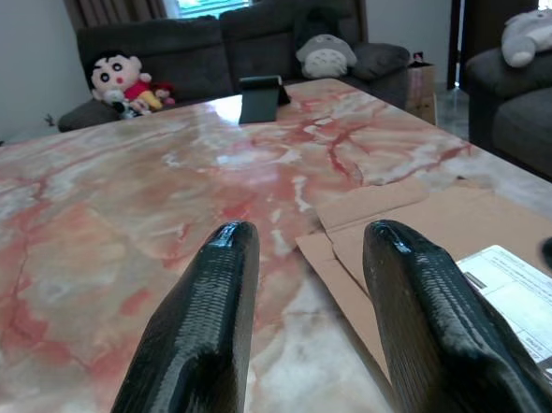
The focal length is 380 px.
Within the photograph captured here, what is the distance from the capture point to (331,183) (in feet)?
1.303

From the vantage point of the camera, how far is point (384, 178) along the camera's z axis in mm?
389

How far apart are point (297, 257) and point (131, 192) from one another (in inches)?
10.49

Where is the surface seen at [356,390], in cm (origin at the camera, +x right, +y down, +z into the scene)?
(4.3, 9.6, 19.6)

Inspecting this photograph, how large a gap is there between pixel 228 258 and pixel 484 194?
320 millimetres

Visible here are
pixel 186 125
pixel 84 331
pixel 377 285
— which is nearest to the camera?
pixel 377 285

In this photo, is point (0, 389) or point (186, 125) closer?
point (0, 389)

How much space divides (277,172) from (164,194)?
0.136 m

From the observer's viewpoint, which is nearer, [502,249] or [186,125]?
[502,249]

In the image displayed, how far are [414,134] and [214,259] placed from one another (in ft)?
1.534

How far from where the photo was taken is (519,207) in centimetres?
30.2

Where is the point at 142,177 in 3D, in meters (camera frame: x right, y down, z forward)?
(-0.179, -0.040, 0.508)

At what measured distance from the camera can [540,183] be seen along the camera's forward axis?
13.27 inches

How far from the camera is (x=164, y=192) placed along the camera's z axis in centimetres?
45.1

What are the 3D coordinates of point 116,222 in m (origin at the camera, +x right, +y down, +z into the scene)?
(-0.170, 0.017, 0.404)

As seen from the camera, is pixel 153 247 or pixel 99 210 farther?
pixel 99 210

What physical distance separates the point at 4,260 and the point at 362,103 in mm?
552

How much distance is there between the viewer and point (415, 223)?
307mm

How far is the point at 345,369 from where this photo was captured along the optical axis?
207 millimetres

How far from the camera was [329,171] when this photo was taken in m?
0.426

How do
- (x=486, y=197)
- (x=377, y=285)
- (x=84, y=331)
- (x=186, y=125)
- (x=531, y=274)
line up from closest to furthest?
1. (x=377, y=285)
2. (x=531, y=274)
3. (x=84, y=331)
4. (x=486, y=197)
5. (x=186, y=125)

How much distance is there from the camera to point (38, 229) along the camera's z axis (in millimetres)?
426

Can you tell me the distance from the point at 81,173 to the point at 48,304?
31.5 cm
